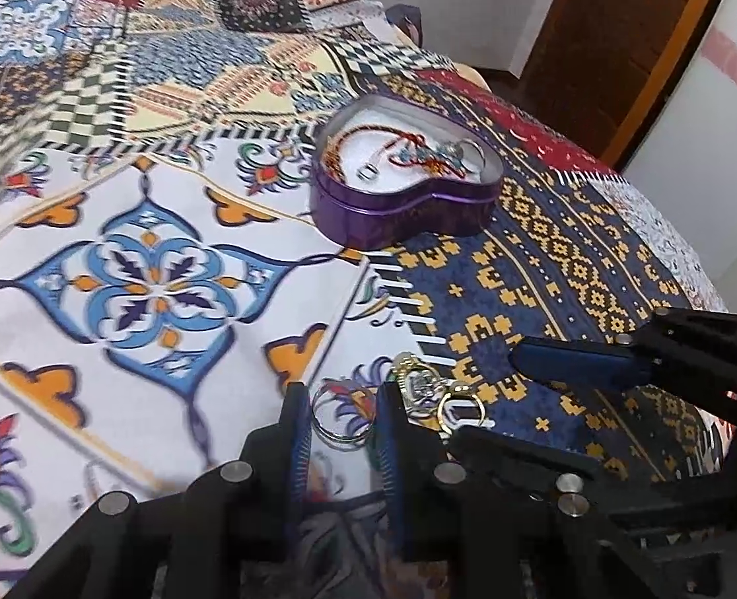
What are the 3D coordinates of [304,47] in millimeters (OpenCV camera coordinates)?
(-52, -214, 294)

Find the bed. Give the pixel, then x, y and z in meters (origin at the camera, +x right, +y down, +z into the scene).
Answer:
[160,291], at (-0.083, -0.003, 0.147)

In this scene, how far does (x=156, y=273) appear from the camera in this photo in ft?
0.500

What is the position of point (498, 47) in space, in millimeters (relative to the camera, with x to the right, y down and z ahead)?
(708, -1328, 1775)

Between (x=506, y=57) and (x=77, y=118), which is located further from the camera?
(x=506, y=57)

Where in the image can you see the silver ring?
(343,417)

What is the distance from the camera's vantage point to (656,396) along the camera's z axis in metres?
0.163

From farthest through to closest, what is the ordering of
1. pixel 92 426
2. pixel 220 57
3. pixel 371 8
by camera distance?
pixel 371 8
pixel 220 57
pixel 92 426

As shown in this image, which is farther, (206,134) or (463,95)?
(463,95)

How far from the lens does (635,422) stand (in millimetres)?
154

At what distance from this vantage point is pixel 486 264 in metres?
0.196

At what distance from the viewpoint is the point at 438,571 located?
10.5 centimetres

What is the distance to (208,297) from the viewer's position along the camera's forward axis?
15.2 cm

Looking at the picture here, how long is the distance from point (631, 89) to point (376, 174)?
181.6 centimetres

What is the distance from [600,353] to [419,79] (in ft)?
0.959

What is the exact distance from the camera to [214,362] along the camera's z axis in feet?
0.416

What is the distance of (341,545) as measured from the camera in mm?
94

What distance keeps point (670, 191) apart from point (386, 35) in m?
0.902

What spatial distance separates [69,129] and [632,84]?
1.934m
